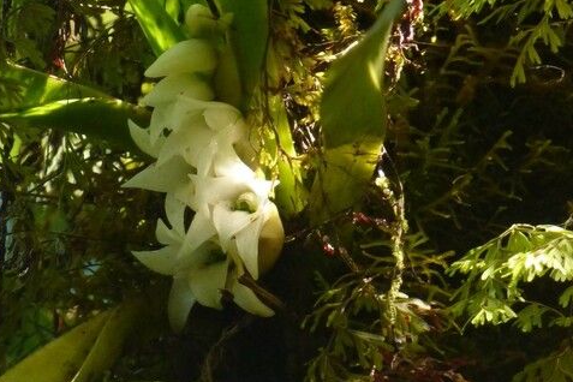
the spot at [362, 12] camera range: 56 cm.
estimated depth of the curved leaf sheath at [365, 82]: 47 cm.
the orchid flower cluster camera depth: 49 cm.
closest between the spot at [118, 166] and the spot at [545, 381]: The spot at [545, 381].
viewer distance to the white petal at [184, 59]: 50 cm.
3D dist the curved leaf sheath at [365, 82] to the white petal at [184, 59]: 6 cm.
